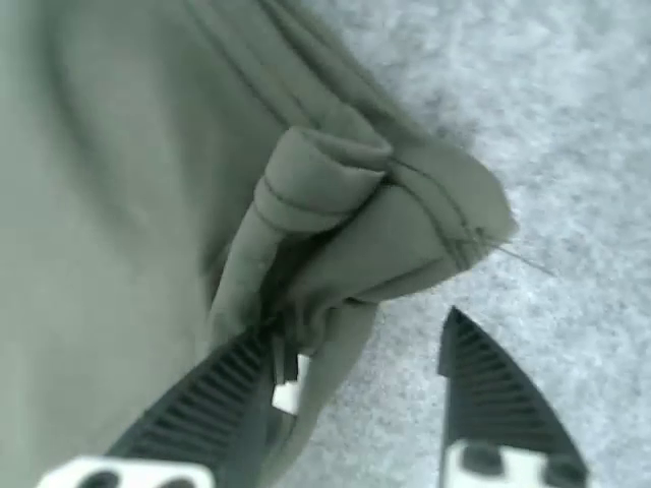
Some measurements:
So how far is the olive shirt near (122, 203) from point (186, 362) in centimetres?
6 cm
I want to know how far point (31, 122) is from point (618, 363). Answer in centimetres.
20 cm
Please verify whether the lens is less than 32 cm from point (618, 363).
yes
Which is closest to the camera between point (31, 122) and point (331, 409)?
point (31, 122)
Quick one: depth of the olive shirt near (122, 203) in centimetres?
14 cm
